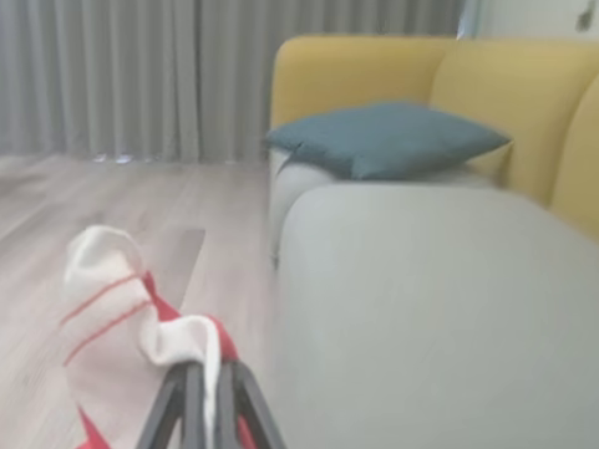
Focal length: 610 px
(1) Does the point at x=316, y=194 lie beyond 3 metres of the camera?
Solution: No
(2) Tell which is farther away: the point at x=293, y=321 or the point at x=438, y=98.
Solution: point at x=438, y=98
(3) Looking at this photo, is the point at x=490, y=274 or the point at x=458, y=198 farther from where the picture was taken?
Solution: point at x=458, y=198
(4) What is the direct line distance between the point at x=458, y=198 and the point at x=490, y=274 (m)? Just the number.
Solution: 0.48
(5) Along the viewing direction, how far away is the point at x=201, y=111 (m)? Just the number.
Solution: 3.58
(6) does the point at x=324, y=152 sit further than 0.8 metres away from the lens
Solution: Yes
